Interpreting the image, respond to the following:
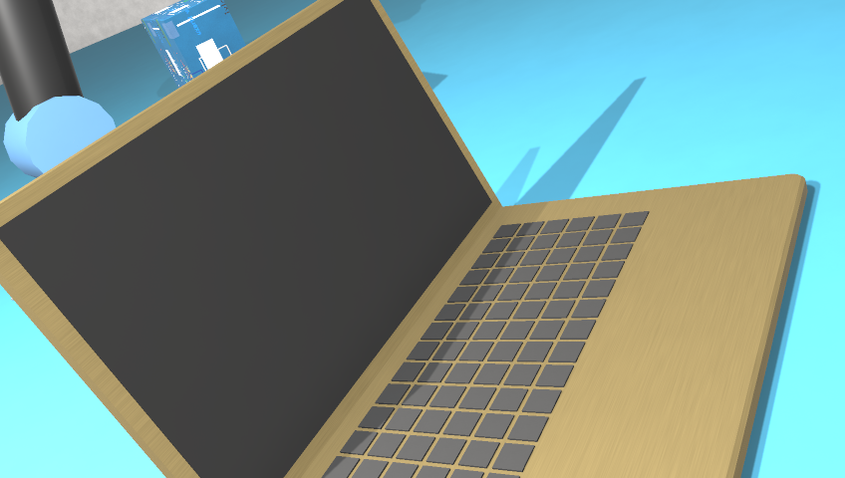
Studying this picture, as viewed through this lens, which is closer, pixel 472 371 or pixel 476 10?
pixel 472 371

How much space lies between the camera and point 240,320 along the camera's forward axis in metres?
0.42

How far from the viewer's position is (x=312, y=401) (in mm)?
445

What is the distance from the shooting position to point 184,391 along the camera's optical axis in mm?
390

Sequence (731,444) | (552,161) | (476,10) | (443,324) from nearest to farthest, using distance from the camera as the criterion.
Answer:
(731,444), (443,324), (552,161), (476,10)

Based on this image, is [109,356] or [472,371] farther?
[472,371]

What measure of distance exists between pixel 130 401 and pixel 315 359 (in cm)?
11.2

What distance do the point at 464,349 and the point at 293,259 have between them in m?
0.11

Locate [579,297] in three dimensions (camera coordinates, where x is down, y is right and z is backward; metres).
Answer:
(0.034, 0.092, -0.473)

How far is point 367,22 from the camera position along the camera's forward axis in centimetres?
55.3

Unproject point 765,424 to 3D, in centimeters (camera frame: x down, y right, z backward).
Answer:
(8.1, 15.0, -35.4)

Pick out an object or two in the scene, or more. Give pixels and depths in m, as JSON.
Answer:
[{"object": "laptop", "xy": [390, 285], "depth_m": 0.511}]

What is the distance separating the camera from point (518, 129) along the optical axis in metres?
0.78

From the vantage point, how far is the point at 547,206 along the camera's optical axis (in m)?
0.59

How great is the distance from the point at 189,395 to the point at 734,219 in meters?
0.32

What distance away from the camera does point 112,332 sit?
0.37 m

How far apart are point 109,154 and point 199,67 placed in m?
0.40

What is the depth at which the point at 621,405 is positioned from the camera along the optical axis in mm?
381
